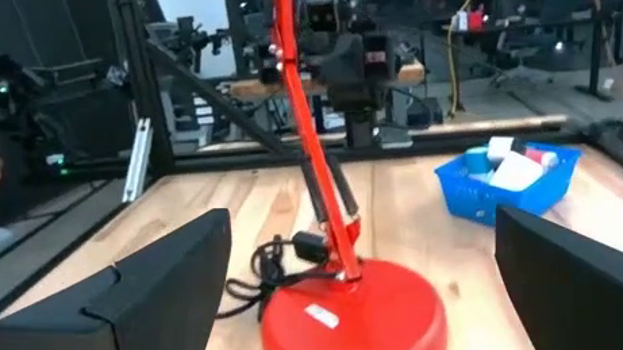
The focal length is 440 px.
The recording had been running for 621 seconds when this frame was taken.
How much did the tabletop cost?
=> I can't tell its price from the photo.
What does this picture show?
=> A red stand with a round base and a long arm, like a desk lamp, is on a wooden surface near a blue basket of small items, with gripper fingers at the edges and a cluttered workspace behind.
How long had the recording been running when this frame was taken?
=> 621 seconds
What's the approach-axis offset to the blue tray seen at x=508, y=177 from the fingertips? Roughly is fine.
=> Along the tool axis, the blue tray seen at x=508, y=177 sits beyond the tool tip by 346 mm.
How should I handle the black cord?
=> Gather it up loosely without yanking it, so it doesn't snag or get damaged.
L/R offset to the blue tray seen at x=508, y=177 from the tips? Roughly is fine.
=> The sideways correction needed to align the end effector with the blue tray seen at x=508, y=177 is 182 mm to the right.
